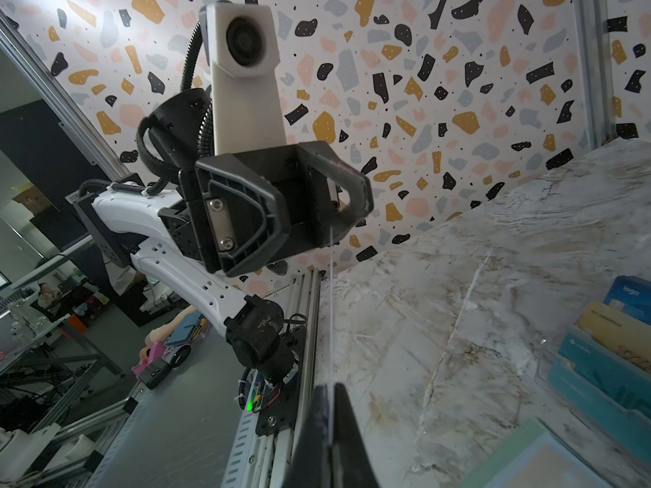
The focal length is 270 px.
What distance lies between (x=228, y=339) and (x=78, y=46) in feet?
2.208

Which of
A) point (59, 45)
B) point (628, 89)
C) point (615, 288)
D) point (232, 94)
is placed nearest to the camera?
point (232, 94)

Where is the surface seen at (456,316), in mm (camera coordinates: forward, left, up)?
(419, -202, -104)

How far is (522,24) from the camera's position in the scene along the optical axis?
20.87 inches

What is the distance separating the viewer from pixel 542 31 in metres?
0.532

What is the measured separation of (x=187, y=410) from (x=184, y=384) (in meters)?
0.094

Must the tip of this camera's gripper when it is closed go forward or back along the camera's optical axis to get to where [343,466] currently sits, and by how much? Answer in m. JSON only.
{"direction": "back", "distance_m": 0.033}

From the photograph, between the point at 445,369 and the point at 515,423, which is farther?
the point at 445,369

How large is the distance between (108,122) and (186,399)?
0.622 metres

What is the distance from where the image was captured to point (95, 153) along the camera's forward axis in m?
0.654

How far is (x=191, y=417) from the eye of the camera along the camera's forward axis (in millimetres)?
550

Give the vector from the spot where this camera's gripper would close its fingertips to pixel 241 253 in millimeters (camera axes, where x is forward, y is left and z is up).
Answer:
(49, 44, 45)

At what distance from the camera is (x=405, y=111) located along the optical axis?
61.3 cm

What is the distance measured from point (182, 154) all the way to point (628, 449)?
43.6 centimetres

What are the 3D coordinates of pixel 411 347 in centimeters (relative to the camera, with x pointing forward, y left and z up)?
(41.7, -13.2, -14.8)

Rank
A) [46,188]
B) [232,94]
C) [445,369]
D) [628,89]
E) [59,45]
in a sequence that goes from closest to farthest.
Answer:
[232,94] → [445,369] → [628,89] → [59,45] → [46,188]

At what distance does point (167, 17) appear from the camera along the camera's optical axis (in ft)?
1.856

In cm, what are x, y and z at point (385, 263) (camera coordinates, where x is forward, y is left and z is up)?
(62.8, -13.8, -4.1)

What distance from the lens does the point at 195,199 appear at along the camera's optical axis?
0.167 metres

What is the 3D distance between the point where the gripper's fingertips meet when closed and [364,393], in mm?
342

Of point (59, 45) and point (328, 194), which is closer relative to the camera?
point (328, 194)

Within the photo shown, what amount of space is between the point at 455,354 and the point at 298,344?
0.959 ft

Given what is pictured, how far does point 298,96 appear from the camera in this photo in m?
0.615

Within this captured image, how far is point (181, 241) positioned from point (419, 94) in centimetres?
56.2

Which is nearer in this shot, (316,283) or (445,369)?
(445,369)

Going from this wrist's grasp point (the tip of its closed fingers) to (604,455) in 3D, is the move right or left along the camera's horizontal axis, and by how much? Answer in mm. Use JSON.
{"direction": "right", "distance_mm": 240}

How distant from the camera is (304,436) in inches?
2.77
